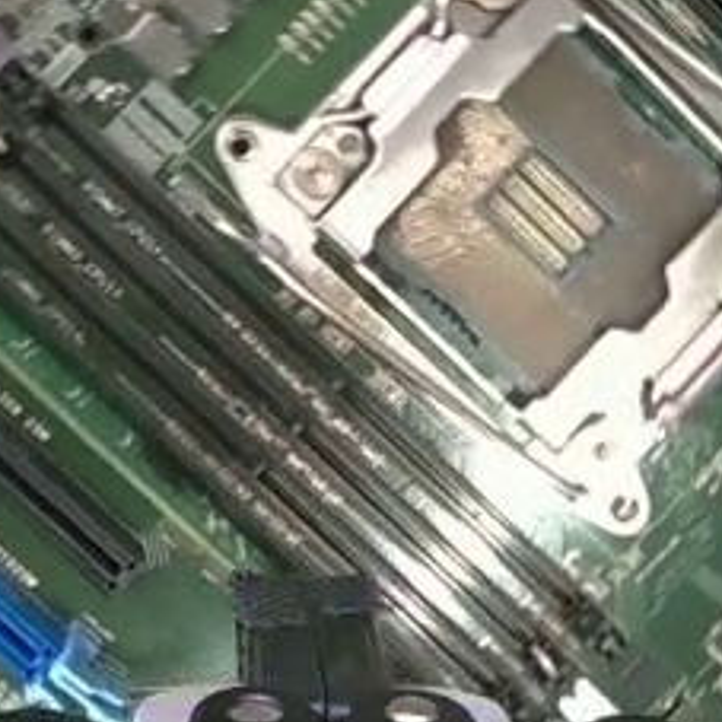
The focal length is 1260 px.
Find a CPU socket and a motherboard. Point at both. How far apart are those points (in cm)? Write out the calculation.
CPU socket: at (535, 198), depth ≈ 22.2 cm
Motherboard: at (275, 62), depth ≈ 22.1 cm
Difference across the image ≈ 5.2 cm
Depth difference = 22.2 − 22.1 = 0.1 cm
Straight-line distance = √(difference across the image² + depth difference²) = √(5.2² + 0.1²) = 5.2 cm
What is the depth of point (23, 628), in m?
0.213
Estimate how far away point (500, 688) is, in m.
0.224
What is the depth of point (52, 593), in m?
0.223
